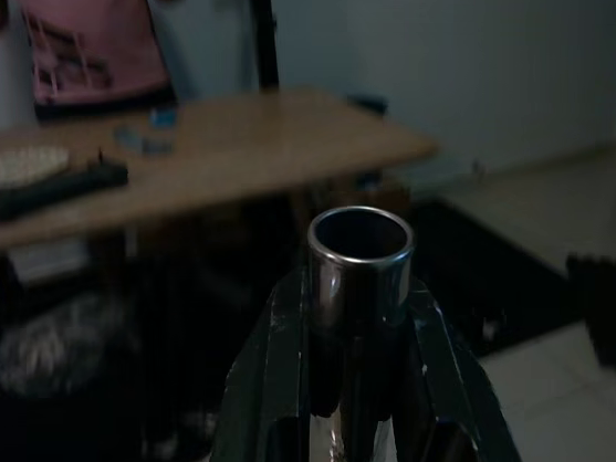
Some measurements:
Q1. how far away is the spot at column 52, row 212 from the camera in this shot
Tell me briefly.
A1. About 56.6 centimeters from the camera.

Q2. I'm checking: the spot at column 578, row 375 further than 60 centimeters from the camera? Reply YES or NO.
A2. YES.

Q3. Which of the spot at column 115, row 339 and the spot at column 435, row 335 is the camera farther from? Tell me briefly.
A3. The spot at column 115, row 339 lies farther out.

